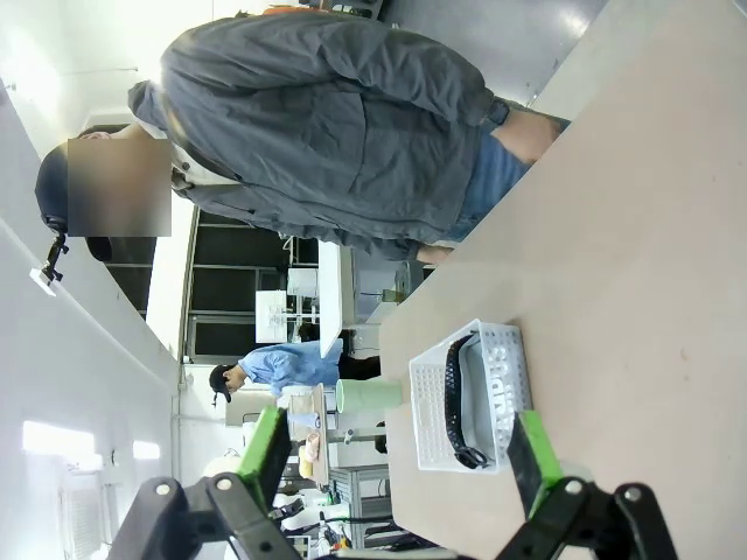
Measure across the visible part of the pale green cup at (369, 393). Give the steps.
True size ≈ 7.5 cm
Opposite edges: (369, 380), (369, 410)
Apparent size = 410 − 380 = 30 px
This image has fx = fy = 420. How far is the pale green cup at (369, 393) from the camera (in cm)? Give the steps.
Depth = focal length × true size / apparent size = 420 × 7.5 / 30 = 105.0 cm
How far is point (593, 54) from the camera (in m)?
1.315
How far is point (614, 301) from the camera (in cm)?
40.5
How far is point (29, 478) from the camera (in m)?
1.580
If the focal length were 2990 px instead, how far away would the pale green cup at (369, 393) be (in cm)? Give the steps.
Depth = focal length × true size / apparent size = 2990 × 7.5 / 30 = 747.5 cm
